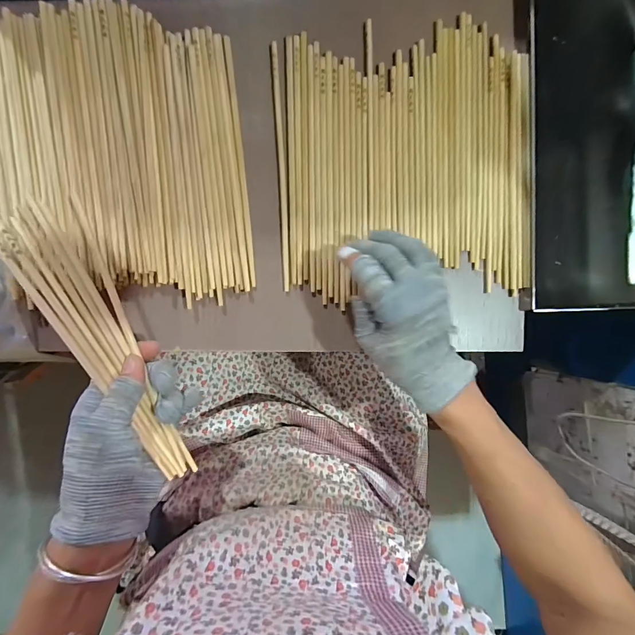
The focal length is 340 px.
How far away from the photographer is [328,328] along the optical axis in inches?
13.59

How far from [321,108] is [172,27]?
152mm

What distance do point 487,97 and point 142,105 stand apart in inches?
13.25

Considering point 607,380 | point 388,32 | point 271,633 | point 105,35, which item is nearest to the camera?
point 271,633

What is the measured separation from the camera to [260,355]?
45.8 centimetres

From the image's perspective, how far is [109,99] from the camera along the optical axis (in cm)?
30.3

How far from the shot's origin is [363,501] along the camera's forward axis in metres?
0.359

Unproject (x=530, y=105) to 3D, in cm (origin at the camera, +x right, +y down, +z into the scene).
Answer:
(22.0, -21.9, 35.4)

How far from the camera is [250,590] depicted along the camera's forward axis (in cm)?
22.8

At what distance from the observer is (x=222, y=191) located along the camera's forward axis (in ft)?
1.066

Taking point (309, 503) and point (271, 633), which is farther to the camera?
point (309, 503)

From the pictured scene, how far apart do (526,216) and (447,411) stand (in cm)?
22.9

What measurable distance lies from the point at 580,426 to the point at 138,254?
0.616 m

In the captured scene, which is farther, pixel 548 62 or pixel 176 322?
pixel 548 62

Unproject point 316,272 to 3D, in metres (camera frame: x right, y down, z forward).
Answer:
(-0.001, -0.045, 0.341)

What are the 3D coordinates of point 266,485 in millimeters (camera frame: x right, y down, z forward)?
(-51, 167, 341)

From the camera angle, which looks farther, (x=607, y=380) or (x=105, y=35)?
(x=607, y=380)

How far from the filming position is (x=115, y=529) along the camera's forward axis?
22.2cm

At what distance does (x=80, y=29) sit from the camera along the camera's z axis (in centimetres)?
30.0

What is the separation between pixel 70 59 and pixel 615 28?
2.044 feet

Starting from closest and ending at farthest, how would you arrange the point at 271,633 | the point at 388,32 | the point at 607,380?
the point at 271,633 < the point at 388,32 < the point at 607,380

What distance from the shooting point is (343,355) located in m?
0.422

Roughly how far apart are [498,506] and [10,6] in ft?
1.918
